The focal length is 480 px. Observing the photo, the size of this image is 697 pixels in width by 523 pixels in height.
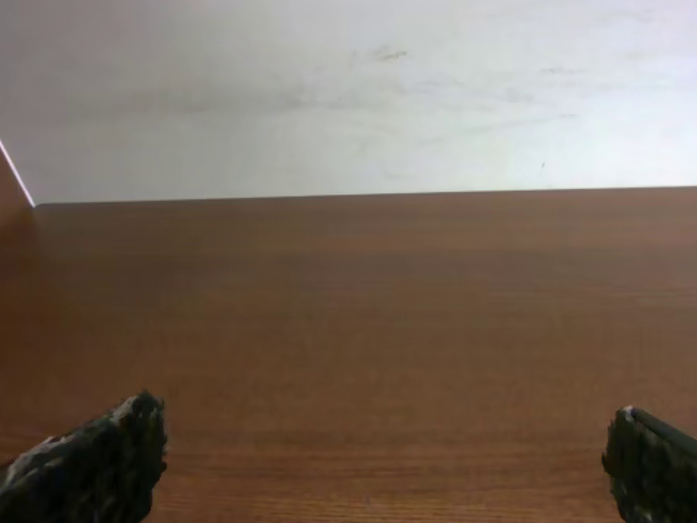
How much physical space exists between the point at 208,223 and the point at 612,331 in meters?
0.465

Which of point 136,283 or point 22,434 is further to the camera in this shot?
point 136,283

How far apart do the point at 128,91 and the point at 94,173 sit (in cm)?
13.5

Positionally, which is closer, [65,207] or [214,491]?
[214,491]

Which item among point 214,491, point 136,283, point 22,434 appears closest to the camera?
point 214,491

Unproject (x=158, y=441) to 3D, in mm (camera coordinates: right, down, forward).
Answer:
(-37, 36, 98)

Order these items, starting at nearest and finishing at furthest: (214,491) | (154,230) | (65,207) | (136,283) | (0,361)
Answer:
(214,491) < (0,361) < (136,283) < (154,230) < (65,207)

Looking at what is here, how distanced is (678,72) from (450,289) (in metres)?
0.370

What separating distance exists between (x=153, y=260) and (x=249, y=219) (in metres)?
0.123

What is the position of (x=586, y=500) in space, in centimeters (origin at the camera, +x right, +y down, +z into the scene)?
(12.9, 12.9, 24.4)

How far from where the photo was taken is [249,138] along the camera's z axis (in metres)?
0.619

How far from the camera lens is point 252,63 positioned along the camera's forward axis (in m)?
0.569

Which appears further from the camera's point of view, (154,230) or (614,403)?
(154,230)

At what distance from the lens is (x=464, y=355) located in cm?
35.3

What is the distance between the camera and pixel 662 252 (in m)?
0.440

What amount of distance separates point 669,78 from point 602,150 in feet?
0.335

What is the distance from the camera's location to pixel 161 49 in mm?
577

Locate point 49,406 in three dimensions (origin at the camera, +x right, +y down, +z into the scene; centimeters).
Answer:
(-21.3, 10.4, 36.0)

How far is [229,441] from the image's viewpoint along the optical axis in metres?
0.312

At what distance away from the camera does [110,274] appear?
0.520 m

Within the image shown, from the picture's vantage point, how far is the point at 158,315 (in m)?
0.445

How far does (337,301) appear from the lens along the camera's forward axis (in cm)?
43.2

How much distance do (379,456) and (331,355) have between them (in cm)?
10.1
